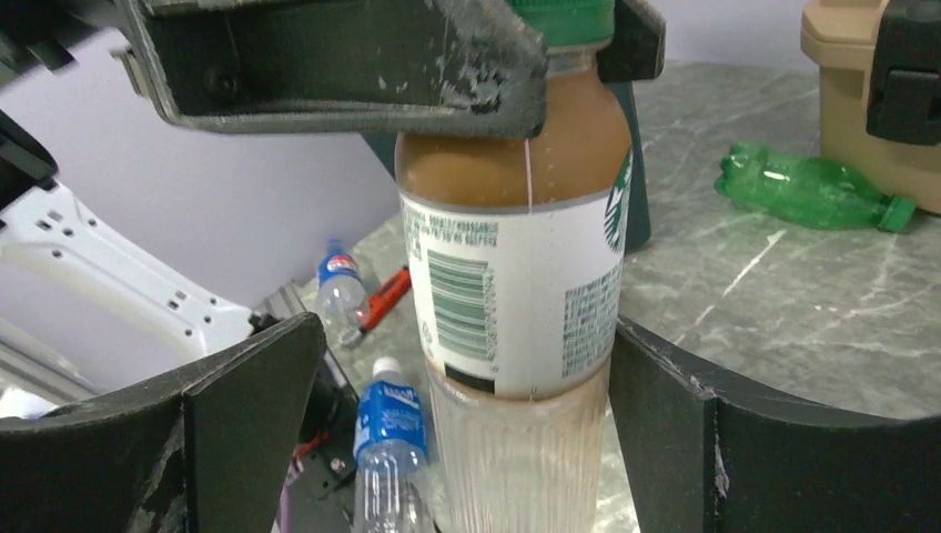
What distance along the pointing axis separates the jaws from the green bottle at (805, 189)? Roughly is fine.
26 centimetres.

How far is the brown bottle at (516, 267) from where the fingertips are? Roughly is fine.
6 centimetres.

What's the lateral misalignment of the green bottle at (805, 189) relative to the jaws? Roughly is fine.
Right: 31 centimetres.

